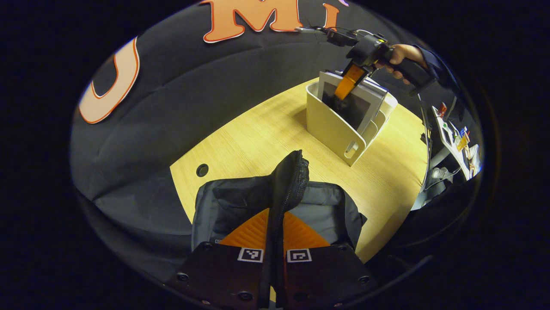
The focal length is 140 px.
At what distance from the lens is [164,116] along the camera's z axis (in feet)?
1.057

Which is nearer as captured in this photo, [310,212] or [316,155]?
[310,212]

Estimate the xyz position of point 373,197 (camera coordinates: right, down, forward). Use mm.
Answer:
(309, 139, 337)

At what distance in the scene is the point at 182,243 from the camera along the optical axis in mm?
366

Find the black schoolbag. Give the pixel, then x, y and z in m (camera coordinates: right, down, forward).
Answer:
[240,202], at (-0.089, 0.130, 0.334)

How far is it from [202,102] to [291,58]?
0.412 m

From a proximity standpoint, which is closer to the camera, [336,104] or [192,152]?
[336,104]

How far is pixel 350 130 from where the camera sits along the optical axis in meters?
0.299

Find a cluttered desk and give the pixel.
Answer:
[455, 137]

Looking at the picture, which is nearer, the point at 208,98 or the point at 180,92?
the point at 180,92

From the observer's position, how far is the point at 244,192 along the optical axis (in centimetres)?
35.1

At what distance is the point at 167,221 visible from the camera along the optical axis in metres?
0.416

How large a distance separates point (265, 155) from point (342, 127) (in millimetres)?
268

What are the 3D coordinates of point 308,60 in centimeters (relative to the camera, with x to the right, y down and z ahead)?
(16.1, -53.3, 48.7)

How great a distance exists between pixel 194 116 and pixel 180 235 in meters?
0.551

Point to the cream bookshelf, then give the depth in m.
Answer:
(333, 125), 0.348 m

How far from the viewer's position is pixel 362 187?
361 millimetres

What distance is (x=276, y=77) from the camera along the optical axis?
0.498 meters

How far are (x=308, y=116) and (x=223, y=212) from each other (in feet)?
1.365

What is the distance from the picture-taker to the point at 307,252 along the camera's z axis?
0.064m
